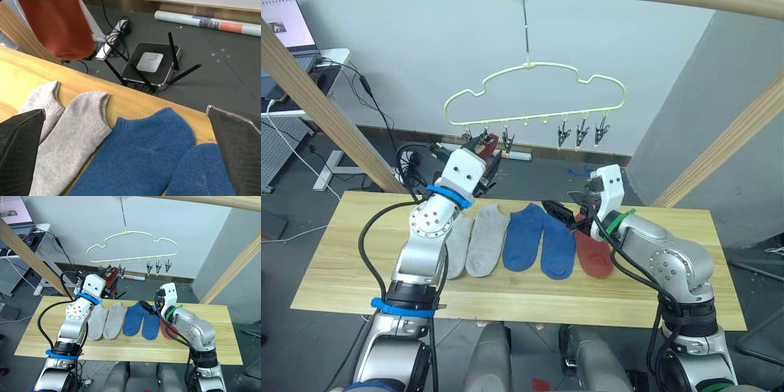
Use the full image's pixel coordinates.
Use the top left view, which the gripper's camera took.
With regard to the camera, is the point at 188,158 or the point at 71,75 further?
the point at 71,75

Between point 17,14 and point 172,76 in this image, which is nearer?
point 17,14

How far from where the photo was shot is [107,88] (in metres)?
0.348

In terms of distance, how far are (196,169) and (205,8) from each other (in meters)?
1.048

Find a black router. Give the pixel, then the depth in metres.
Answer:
(152, 63), 1.118 metres

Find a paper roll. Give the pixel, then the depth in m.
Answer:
[218, 24], 1.116 m

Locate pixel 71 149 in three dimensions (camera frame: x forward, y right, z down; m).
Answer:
(0.305, -0.077, 0.067)

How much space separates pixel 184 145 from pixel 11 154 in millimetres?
218

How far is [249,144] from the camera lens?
78mm

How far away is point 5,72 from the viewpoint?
479mm

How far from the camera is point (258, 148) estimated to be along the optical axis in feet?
0.242

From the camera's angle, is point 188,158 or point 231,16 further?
point 231,16

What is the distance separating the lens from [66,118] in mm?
335

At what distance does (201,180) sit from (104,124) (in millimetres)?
132

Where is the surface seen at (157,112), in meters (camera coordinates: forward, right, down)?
(0.288, 0.032, 0.017)

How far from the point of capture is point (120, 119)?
1.018 feet

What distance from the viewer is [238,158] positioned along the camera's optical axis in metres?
0.085

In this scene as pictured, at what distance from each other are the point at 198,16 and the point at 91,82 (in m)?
0.978

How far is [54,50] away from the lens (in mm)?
307
